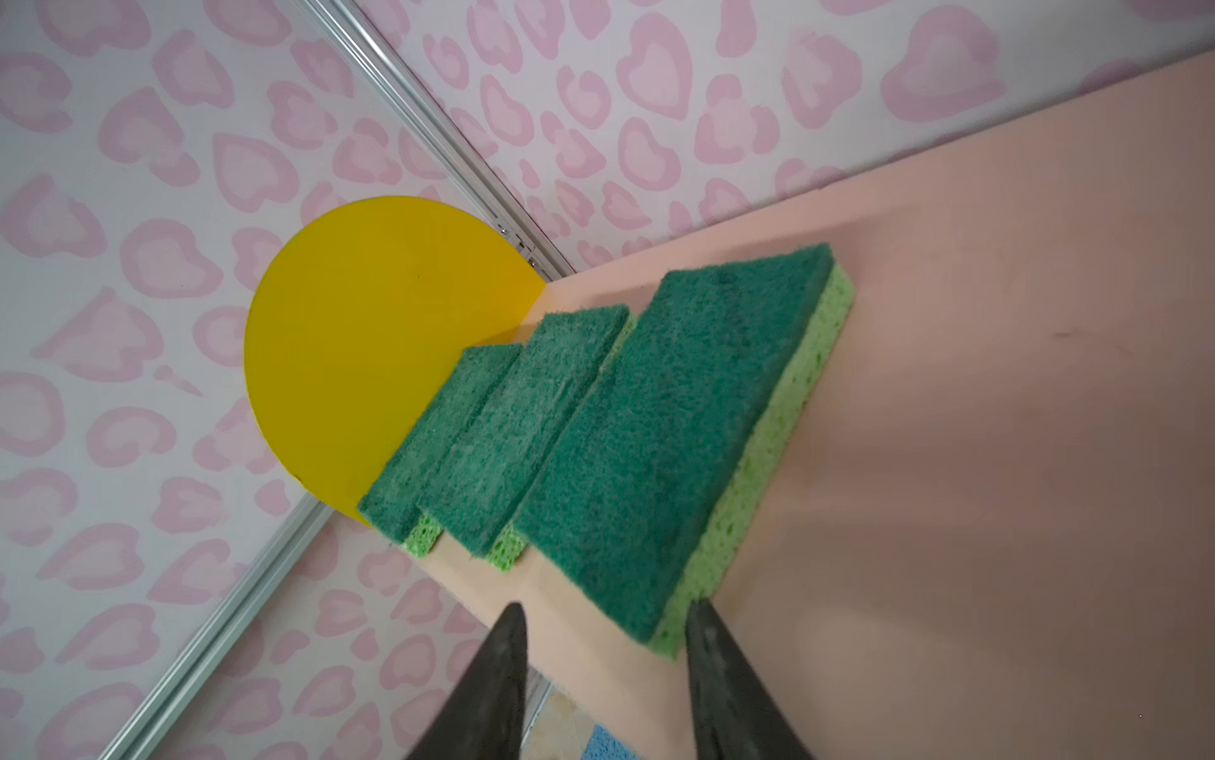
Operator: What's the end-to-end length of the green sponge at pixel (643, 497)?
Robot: 0.113 m
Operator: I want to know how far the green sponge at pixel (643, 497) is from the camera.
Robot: 0.119 m
